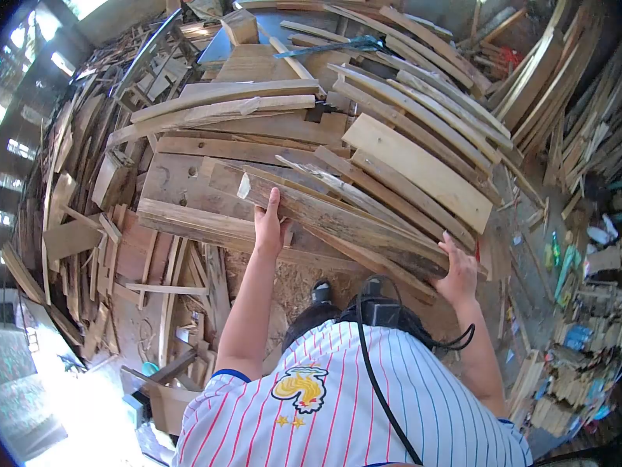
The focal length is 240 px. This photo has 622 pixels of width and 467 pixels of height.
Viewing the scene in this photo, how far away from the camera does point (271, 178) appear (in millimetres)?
516

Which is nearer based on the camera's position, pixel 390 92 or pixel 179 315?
pixel 390 92

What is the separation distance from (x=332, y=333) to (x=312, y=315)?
0.648 feet

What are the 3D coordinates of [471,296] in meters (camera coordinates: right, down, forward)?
(0.350, 0.136, 0.428)

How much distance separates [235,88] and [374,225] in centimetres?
59.7

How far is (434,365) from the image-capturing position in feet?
0.929

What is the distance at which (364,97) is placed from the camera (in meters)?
0.581

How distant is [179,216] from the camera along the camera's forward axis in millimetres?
587

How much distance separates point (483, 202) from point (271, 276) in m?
0.603

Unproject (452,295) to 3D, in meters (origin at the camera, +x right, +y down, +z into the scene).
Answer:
(0.307, 0.133, 0.443)

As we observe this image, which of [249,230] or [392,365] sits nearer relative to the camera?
[392,365]

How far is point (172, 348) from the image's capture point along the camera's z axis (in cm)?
134.5

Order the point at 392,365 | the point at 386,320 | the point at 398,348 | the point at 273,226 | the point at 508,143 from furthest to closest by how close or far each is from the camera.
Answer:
the point at 508,143, the point at 273,226, the point at 386,320, the point at 398,348, the point at 392,365

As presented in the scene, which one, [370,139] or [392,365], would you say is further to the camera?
[370,139]

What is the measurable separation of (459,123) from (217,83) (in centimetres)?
79.0

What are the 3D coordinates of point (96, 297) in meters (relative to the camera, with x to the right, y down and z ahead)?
(-1.869, 0.537, 1.395)

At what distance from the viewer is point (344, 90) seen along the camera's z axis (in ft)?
1.939

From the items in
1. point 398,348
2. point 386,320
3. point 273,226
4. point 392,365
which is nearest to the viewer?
point 392,365

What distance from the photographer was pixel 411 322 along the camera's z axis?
41.7cm

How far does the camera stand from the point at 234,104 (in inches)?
23.04

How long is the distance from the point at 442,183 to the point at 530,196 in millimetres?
1929

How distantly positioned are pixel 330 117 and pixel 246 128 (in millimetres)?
238

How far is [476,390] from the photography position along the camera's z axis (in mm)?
298
